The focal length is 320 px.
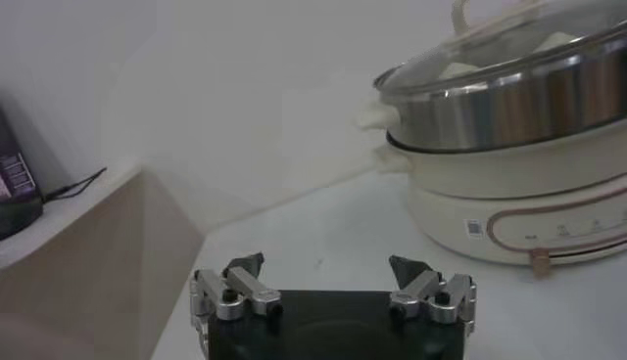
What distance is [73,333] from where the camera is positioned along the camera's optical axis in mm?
835

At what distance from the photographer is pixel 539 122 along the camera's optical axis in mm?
257

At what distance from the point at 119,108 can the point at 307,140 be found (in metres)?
0.39

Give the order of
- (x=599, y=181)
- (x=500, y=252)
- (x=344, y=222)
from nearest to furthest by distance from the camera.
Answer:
1. (x=599, y=181)
2. (x=500, y=252)
3. (x=344, y=222)

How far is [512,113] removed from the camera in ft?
0.86

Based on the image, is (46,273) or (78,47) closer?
(78,47)

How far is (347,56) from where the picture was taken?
63.5cm

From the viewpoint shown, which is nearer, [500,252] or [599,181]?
[599,181]

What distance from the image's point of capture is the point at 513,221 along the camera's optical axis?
0.31 metres

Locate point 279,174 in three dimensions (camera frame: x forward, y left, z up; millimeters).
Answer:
(715, 78, 15)

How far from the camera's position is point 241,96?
25.74 inches

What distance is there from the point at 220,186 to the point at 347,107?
32.6cm

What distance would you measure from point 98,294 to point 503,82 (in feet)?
3.12

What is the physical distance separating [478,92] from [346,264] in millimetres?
286

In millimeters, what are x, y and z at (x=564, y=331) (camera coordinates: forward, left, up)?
(274, -215, -129)

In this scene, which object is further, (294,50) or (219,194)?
(219,194)

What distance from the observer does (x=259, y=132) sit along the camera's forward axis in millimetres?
681

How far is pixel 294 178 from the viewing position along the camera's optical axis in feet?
2.36

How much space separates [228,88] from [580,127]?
0.57m

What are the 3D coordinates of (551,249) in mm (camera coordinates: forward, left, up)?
(309, -229, -67)

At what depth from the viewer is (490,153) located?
0.28m

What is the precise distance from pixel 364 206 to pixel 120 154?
0.53 meters

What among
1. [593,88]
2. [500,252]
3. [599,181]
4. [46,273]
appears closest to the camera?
[593,88]
